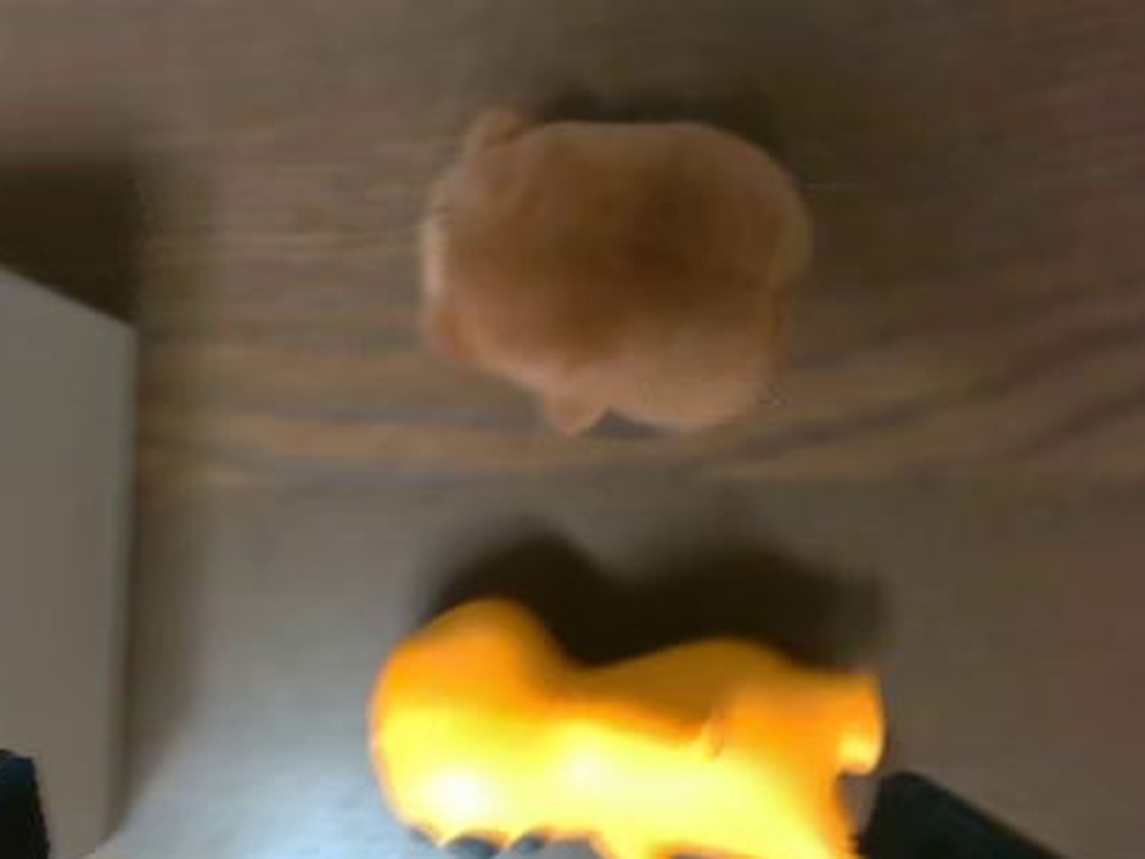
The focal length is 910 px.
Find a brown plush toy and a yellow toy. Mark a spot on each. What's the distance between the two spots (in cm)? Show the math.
Brown plush toy: pixel (613, 228), depth ≈ 23.1 cm
Yellow toy: pixel (663, 756), depth ≈ 23.4 cm
Gap in the image plane ≈ 13.5 cm
Depth gap = 23.4 − 23.1 = 0.3 cm
Total distance = √(gap in the image plane² + depth gap²) = √(13.5² + 0.3²) = 13.5 cm
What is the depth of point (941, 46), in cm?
29.1
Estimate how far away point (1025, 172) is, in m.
0.29
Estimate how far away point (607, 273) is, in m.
0.23
